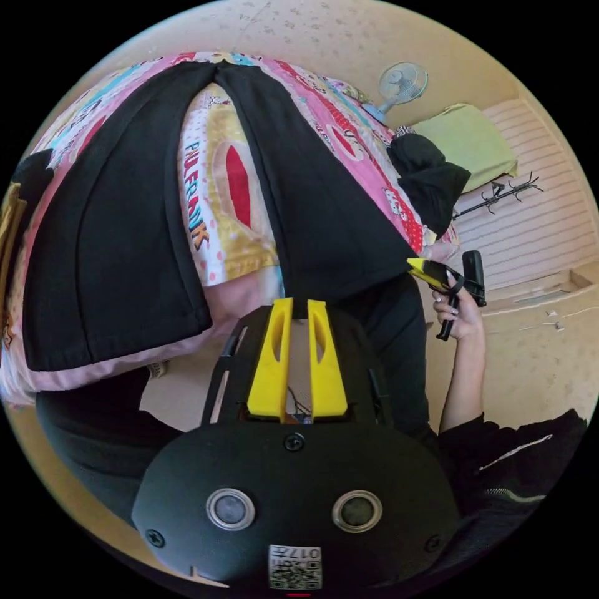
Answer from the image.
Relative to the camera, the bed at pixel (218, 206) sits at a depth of 0.189 metres.
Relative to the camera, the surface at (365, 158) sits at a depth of 0.479 metres.
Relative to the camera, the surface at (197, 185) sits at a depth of 0.177 metres.
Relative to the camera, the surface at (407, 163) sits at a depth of 0.585 metres.
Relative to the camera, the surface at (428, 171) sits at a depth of 0.504 metres.
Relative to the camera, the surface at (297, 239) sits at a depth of 0.252 metres.
